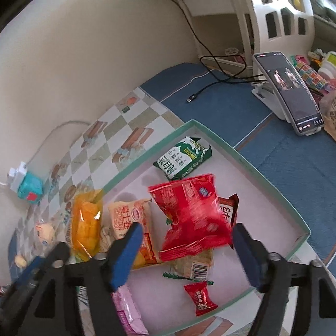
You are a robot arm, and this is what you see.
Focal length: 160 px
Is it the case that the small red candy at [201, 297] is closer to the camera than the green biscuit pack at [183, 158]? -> yes
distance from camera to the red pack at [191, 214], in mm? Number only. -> 126
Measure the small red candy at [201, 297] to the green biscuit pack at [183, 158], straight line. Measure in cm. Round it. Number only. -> 18
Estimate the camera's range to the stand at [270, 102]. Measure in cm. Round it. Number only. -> 24
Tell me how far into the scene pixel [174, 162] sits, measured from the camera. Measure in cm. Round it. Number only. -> 22
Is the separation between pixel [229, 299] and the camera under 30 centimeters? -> yes
